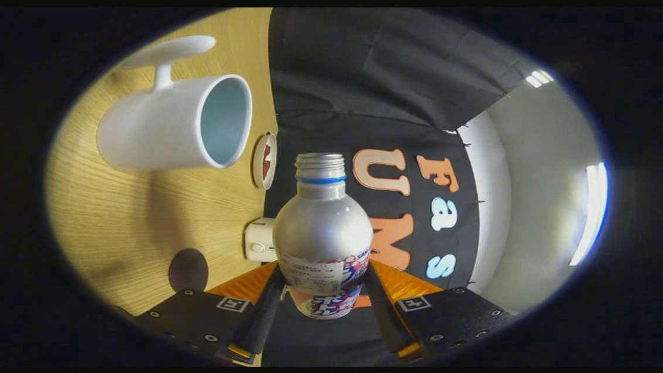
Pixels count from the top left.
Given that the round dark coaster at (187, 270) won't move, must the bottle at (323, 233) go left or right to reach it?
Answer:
Left
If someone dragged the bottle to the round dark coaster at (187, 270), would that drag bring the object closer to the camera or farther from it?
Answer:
Farther
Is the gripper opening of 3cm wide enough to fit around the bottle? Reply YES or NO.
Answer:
NO
